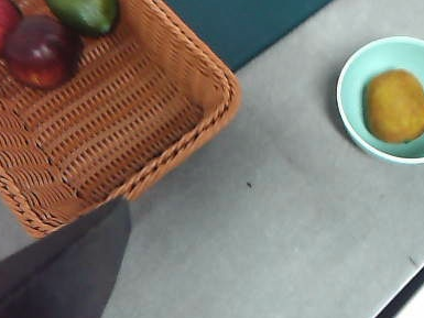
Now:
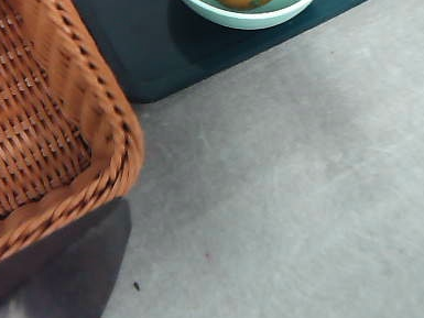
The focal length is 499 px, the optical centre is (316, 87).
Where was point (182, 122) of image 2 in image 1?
[253, 82]
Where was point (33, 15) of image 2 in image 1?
[148, 30]
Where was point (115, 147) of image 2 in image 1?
[223, 89]
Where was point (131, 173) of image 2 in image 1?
[236, 101]
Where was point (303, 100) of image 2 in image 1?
[329, 53]
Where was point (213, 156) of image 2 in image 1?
[278, 99]
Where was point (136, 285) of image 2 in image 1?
[249, 183]
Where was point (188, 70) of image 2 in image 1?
[249, 49]
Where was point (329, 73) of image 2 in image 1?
[342, 32]
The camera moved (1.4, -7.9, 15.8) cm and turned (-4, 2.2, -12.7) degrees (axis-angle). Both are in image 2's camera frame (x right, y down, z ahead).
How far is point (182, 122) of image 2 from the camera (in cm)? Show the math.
Same point in image 1: (253, 82)
Lens distortion: small
Without the rotation = (253, 82) rotated by (4, -2.2, 12.7) degrees = (240, 31)
Parallax in y = 31 - 122 = -91 px
Pixels from centre = 31 - 87 = -56 px
Depth = (focal length * move down - pixels from centre * move ahead) / parallax = (499 * (-7.9) - (-56) * 15.8) / (-91) = (-3942.1 - (-884.8)) / (-91) = -3057.3 / (-91) = 33.6 cm
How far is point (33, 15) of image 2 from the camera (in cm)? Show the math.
Same point in image 1: (148, 30)
Lens distortion: small
Without the rotation = (148, 30) rotated by (4, -2.2, 12.7) degrees = (145, -45)
Parallax in x = 145 - 33 = 112 px
Pixels from centre = 145 - 316 = -171 px
Depth = (focal length * move right - pixels from centre * move ahead) / parallax = (499 * 1.4 - (-171) * 15.8) / 112 = (698.6 - (-2701.8)) / 112 = 3400.4 / 112 = 30.4 cm
